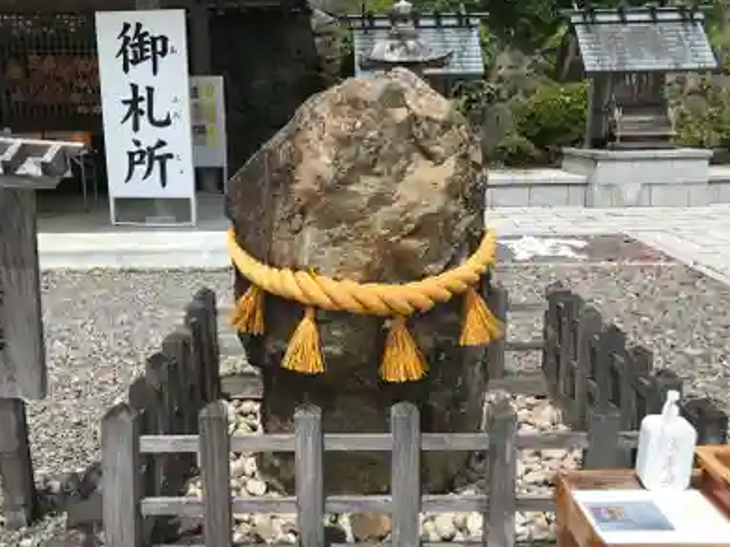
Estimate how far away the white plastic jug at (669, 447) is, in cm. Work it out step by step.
Edge pixels: (673, 389), (661, 490)
Actual size ~ 31.6 cm
Size in the image = sqrt((673 - 661)**2 + (490 - 389)**2) = 102 px
Focal length ~ 850 px
Distance = focal length * actual size / size in the image = 850 * 31.6 / 102 = 263.3 cm
